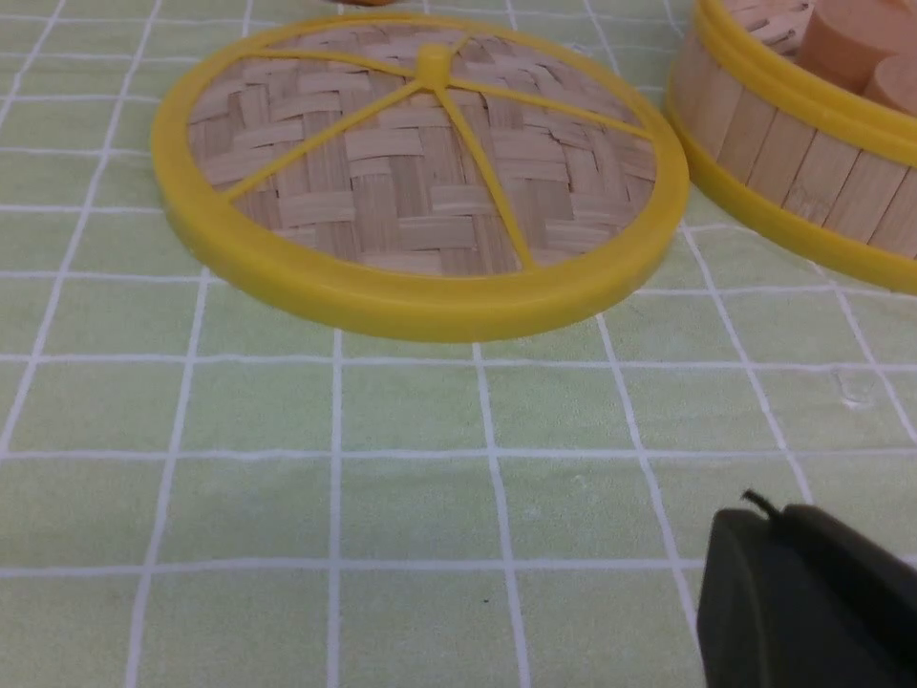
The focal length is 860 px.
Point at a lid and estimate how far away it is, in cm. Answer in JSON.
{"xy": [421, 171], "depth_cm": 32.2}
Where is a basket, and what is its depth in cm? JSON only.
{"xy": [857, 191], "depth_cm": 33.1}
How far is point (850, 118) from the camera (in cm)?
31.8
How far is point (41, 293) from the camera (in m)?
0.295
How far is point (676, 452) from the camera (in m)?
0.275
